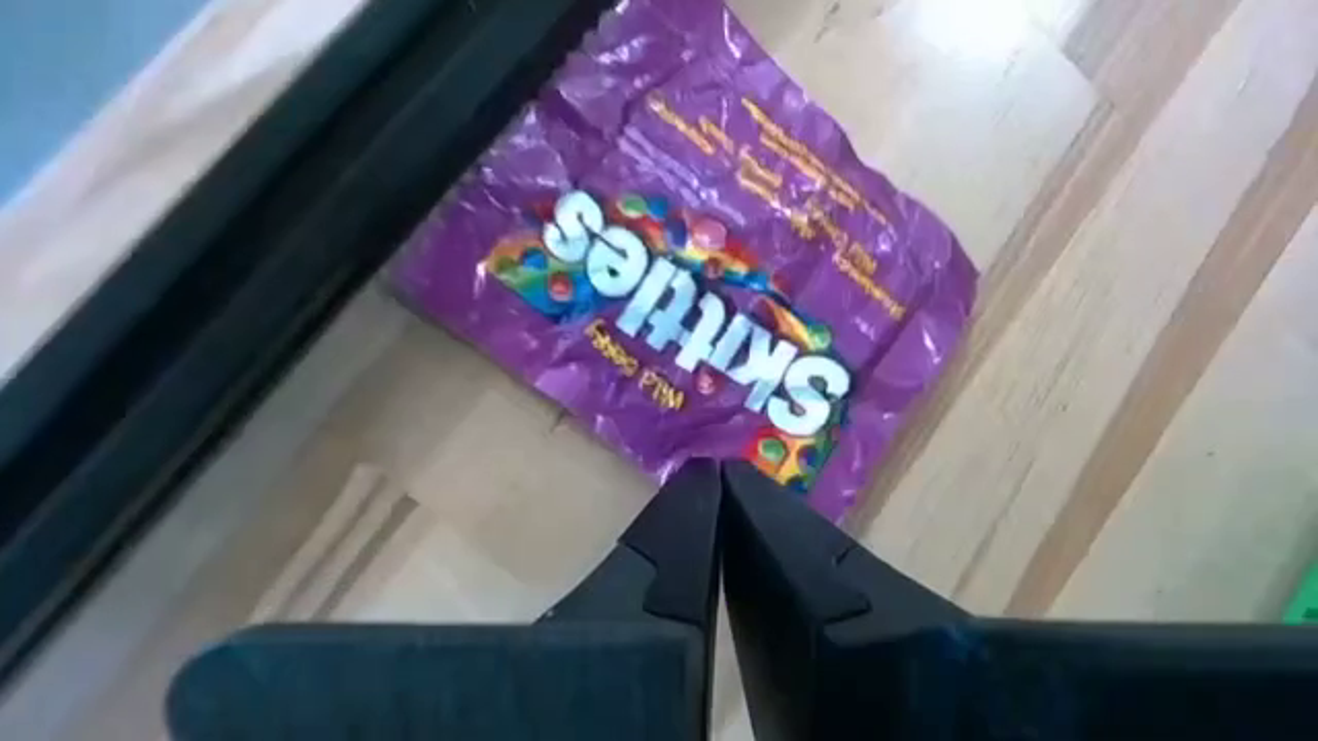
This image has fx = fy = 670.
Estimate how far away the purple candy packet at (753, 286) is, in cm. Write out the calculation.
Real size ~ 8.4 cm
Edges: (517, 120), (915, 399)
Apparent size = sqrt((915 - 517)**2 + (399 - 120)**2) = 486 px
Depth = focal length * real size / apparent size = 670 * 8.4 / 486 = 11.6 cm
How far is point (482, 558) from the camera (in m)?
0.11
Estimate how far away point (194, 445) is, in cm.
9.4
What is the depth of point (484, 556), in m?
0.11
